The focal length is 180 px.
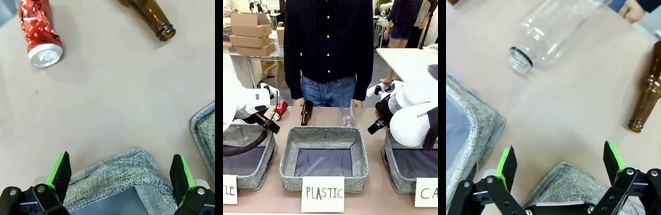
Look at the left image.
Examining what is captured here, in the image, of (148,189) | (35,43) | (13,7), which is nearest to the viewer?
(148,189)

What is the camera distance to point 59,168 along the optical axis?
0.386 ft

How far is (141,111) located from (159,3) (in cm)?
17.6

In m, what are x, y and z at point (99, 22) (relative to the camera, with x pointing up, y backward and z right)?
(0.131, -0.266, -0.013)

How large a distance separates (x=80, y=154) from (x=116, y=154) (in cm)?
5.0

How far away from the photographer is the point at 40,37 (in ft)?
0.756

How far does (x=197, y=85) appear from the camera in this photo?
0.231 m

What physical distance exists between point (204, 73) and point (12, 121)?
0.972ft

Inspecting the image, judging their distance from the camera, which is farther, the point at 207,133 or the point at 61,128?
the point at 61,128

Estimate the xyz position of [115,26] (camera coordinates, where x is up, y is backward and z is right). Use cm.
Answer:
(12.3, -26.1, 1.3)

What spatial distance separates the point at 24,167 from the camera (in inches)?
10.06

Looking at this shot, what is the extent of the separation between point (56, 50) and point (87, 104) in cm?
8.8

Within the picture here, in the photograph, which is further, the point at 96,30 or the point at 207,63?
the point at 96,30

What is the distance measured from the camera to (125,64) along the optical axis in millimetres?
251

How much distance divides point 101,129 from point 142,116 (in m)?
0.057

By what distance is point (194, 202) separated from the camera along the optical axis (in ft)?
0.261

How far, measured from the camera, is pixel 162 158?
22.7 cm

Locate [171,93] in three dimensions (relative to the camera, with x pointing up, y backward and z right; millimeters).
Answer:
(18, -236, 86)

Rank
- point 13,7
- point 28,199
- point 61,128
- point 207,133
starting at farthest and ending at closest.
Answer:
point 13,7
point 61,128
point 207,133
point 28,199

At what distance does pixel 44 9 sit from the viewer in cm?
24.6

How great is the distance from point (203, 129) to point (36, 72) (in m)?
0.248

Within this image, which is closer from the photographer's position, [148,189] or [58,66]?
[148,189]

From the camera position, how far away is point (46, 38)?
0.232 m
